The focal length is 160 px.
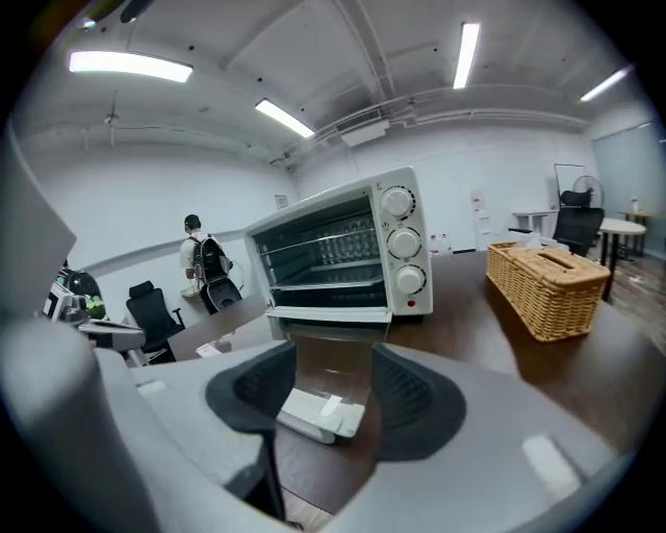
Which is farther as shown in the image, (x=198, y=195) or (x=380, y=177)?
(x=198, y=195)

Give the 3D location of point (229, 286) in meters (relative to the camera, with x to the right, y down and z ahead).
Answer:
(-1.160, 0.216, 1.537)

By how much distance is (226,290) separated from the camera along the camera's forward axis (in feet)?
4.906

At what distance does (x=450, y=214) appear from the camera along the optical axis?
2.800m

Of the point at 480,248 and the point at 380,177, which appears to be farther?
the point at 480,248

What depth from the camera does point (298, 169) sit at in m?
3.975

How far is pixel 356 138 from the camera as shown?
2835 millimetres

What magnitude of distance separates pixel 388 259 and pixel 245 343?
0.369 meters

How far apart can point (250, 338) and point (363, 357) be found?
0.283 m

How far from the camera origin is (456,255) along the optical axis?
1.963 feet

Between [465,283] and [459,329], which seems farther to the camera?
[465,283]

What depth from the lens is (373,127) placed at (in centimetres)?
246.1

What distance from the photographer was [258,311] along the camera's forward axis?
1.665ft

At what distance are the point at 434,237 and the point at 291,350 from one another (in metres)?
3.491

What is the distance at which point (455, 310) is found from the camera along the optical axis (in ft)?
0.881

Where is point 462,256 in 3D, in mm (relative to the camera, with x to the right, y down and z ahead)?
(541, -45, 560)

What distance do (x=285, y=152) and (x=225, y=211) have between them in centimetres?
192.5

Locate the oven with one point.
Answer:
[331, 253]

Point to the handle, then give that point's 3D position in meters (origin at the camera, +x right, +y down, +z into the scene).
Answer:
(319,413), at (-0.018, 0.175, 0.147)
